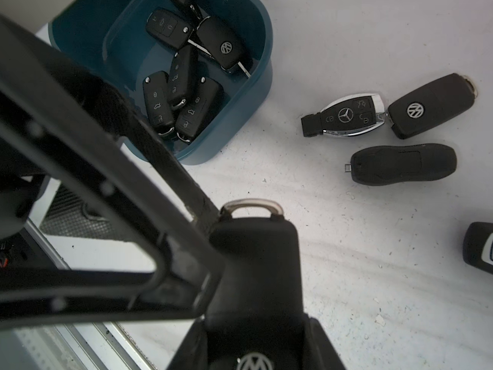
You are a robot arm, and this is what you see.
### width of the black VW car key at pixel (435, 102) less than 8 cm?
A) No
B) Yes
B

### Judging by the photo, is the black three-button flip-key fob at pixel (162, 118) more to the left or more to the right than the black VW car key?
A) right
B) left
B

